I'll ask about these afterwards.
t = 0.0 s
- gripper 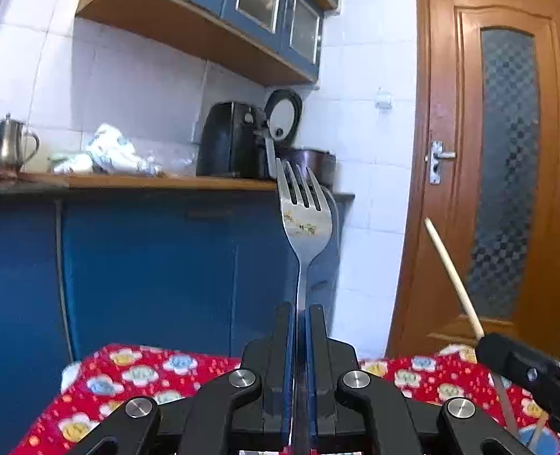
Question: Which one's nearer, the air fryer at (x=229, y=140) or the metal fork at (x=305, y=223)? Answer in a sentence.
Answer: In this photo, of the air fryer at (x=229, y=140) and the metal fork at (x=305, y=223), the one closer to the camera is the metal fork.

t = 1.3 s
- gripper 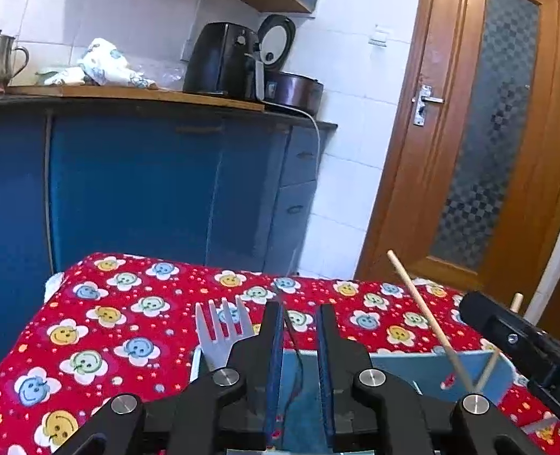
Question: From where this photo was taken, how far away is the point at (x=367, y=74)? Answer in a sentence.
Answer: Along the camera's viewing axis, the point at (x=367, y=74) is 134.5 cm out.

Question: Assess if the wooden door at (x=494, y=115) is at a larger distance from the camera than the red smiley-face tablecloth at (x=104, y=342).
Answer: yep

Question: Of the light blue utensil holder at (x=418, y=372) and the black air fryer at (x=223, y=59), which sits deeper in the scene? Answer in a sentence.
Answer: In terms of distance to the camera, between the light blue utensil holder at (x=418, y=372) and the black air fryer at (x=223, y=59) the larger belongs to the black air fryer.

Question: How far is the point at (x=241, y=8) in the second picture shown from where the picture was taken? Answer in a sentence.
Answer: The camera is separated from the point at (x=241, y=8) in the second picture shown by 133.6 cm.

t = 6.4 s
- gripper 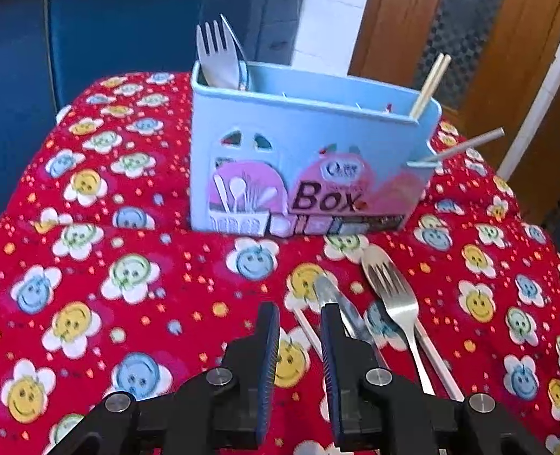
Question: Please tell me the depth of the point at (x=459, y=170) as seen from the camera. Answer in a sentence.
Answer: Measured from the camera, the point at (x=459, y=170) is 36.5 cm away.

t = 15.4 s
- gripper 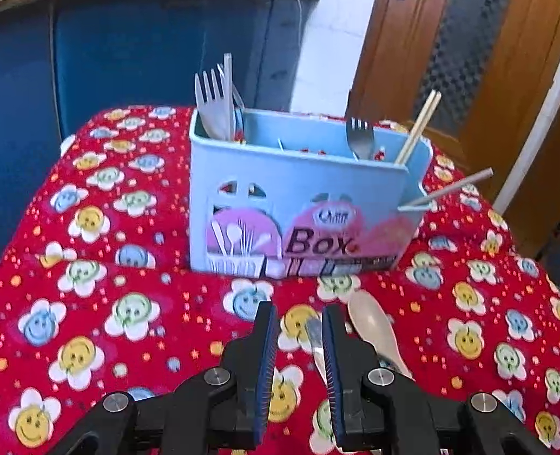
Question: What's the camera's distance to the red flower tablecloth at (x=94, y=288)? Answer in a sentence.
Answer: The camera's distance to the red flower tablecloth at (x=94, y=288) comes out to 22.1 cm.

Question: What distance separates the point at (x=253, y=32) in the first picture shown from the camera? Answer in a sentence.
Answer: The point at (x=253, y=32) in the first picture shown appears at a camera distance of 105.6 cm.

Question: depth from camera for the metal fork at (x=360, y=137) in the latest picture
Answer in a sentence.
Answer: The estimated depth of the metal fork at (x=360, y=137) in the latest picture from the camera is 26.1 cm.

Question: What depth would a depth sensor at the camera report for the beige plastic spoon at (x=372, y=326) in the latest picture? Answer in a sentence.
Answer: The camera's distance to the beige plastic spoon at (x=372, y=326) in the latest picture comes out to 22.7 cm.

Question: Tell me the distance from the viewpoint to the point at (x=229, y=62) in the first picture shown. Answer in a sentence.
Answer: Seen from the camera, the point at (x=229, y=62) in the first picture shown lies at a depth of 129.8 cm.

